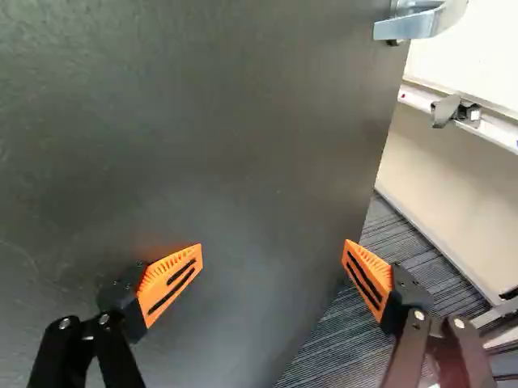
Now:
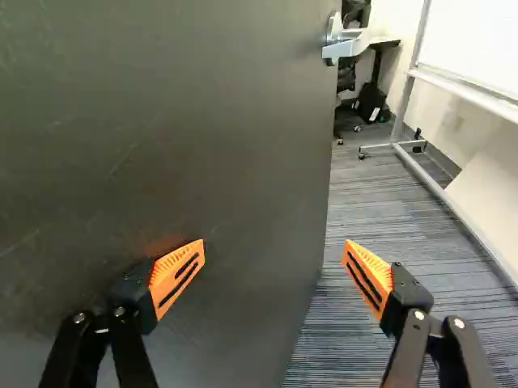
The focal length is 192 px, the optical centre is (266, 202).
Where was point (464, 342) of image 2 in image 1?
on the gripper
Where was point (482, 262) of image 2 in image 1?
[377, 198]
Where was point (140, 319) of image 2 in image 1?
on the gripper
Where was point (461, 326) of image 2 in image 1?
on the gripper
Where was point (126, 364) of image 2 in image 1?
on the gripper
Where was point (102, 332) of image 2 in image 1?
on the gripper
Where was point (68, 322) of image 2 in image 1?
on the gripper
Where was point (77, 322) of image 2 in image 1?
on the gripper
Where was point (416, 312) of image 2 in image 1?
on the gripper
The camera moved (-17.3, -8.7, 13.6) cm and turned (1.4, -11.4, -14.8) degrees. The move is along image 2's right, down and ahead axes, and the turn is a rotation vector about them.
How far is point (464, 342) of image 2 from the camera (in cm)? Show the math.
Same point in image 1: it moves with the camera, so can't triangulate
Depth ≈ 8.7 cm
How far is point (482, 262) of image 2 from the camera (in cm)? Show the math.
Same point in image 1: (377, 198)
Lens distortion: too large to triangulate
Depth ≈ 94.6 cm
